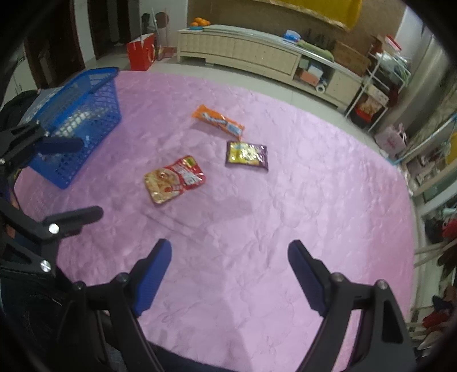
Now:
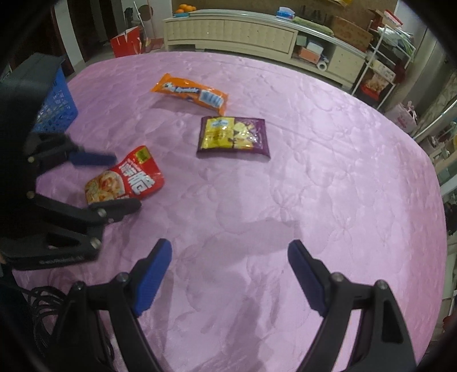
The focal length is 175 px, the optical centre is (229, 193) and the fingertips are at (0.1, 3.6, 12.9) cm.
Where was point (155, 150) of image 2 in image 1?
[198, 159]
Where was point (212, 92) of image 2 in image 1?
[235, 125]
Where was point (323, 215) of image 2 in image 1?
[298, 205]
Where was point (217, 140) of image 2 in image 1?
[238, 157]
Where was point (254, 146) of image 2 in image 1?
[260, 163]
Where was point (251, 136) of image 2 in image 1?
[258, 157]
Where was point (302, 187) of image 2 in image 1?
[286, 189]
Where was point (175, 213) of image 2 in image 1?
[213, 199]
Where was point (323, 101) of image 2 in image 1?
[309, 132]
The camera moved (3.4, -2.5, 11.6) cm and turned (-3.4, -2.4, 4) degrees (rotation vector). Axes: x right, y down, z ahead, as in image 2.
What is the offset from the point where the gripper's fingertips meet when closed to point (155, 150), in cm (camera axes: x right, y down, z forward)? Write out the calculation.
Same point in image 1: (198, 159)
Lens distortion: too large to triangulate
Depth ≈ 17.5 cm
Right of the camera ≈ -8.1 cm
Down from the camera ≈ -4.7 cm
From the fingertips = (right, down, depth) - fingertips = (-8.1, -4.7, 17.5) - (0.1, 3.6, 12.9) = (-8.2, -8.3, 4.6) cm
Between the fingers? no
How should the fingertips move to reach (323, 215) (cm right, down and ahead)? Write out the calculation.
Same point in image 1: (298, 205)
Lens distortion: too large to triangulate
Depth ≈ 15.3 cm
Right of the camera ≈ 9.2 cm
Down from the camera ≈ 2.1 cm
From the fingertips = (right, down, depth) - fingertips = (9.2, 2.1, 15.3) - (0.1, 3.6, 12.9) = (9.1, -1.5, 2.4) cm
Between the fingers? no
